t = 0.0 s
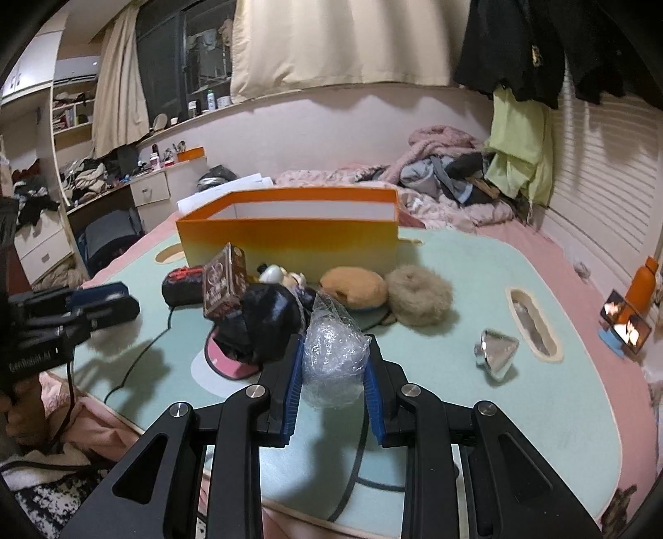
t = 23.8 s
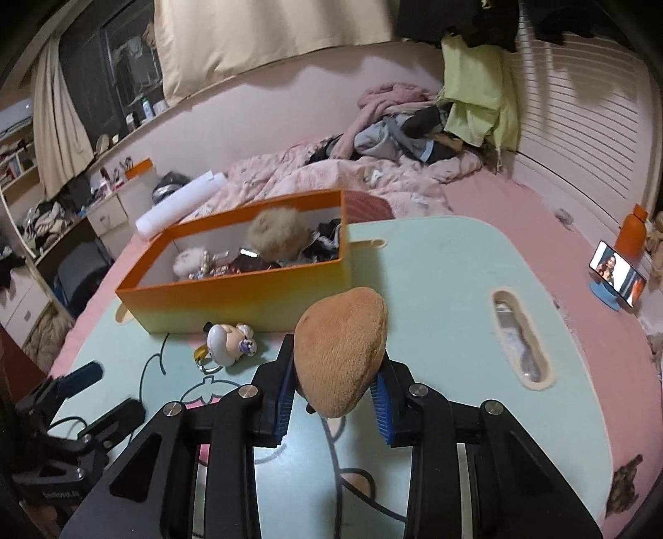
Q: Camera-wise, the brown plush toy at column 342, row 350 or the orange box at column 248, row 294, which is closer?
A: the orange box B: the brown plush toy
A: B
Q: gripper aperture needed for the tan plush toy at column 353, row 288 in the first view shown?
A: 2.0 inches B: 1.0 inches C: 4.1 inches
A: A
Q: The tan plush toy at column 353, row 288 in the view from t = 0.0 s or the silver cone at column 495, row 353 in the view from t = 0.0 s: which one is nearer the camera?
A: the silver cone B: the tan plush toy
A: A
